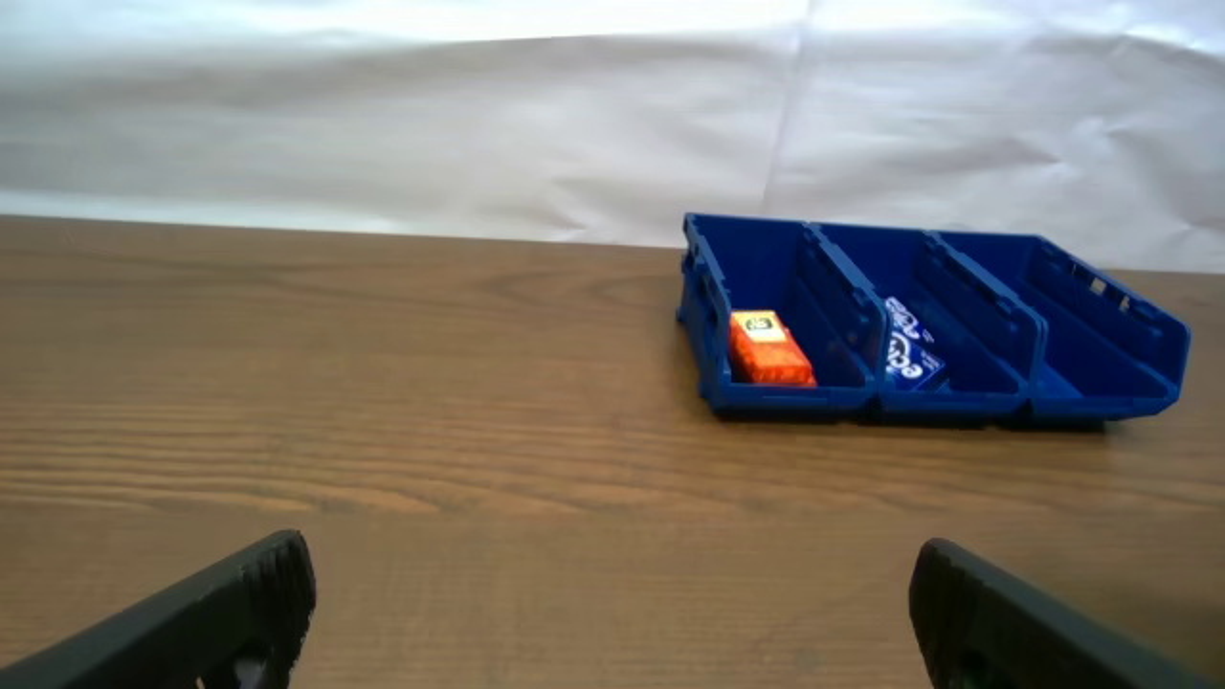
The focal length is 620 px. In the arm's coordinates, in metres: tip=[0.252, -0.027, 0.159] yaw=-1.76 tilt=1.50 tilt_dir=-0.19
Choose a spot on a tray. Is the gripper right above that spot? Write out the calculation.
Tray: at (919, 391)
Going straight down, the gripper lands: below the image
Gap right in the image ~ 0.191 m
Gap up in the image ~ 0.261 m
Image right, in the arm's axes = (cos(yaw), sin(yaw)) = (cos(-1.76), sin(-1.76)) = (-0.188, -0.982)
Image up, in the arm's axes = (-sin(yaw), cos(yaw)) = (0.982, -0.188)
Move = gap right * image right + gap up * image up = 0.191 * (-0.188, -0.982) + 0.261 * (0.982, -0.188) = (0.220, -0.237) m
New position = tip + move = (0.252, -0.027) + (0.220, -0.237) = (0.472, -0.264) m
Length of the move = sqrt(0.220**2 + (-0.237)**2) = 0.323 m
Lined up (within 0.02 m)? 0.323 >= 0.02, so no
